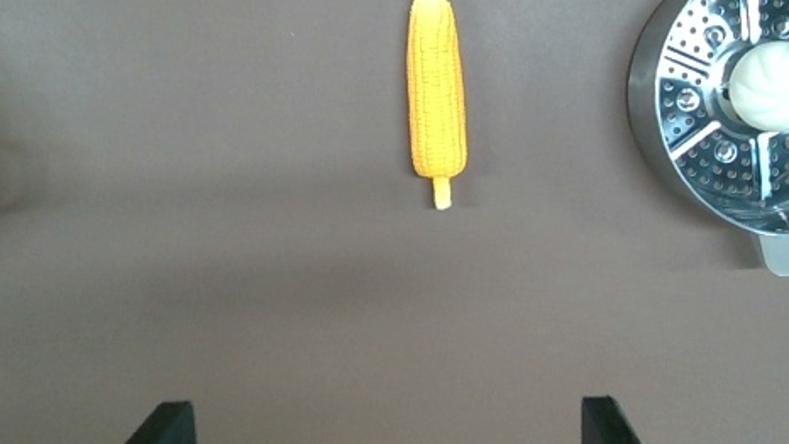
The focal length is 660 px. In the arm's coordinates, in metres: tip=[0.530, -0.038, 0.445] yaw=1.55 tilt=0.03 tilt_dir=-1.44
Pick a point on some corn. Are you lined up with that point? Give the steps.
Corn: at (435, 78)
Spot straight below the gripper: (430, 177)
Offset right in the picture ≈ 0.007 m
Offset up in the picture ≈ 0.089 m
Picture right, in the arm's axes = (cos(yaw), sin(yaw)) = (cos(1.55), sin(1.55)) = (0.021, 1.000)
Picture up, in the arm's axes = (-sin(yaw), cos(yaw)) = (-1.000, 0.021)
Move = offset right × picture right + offset up × picture up = 0.007 × (0.021, 1.000) + 0.089 × (-1.000, 0.021) = (-0.089, 0.009) m
Target = tip + move = (0.530, -0.038) + (-0.089, 0.009) = (0.441, -0.029) m
Length of the move = √((-0.089)² + 0.009²) = 0.089 m
Lined up (within 0.02 m)? 0.089 ≥ 0.02, so no
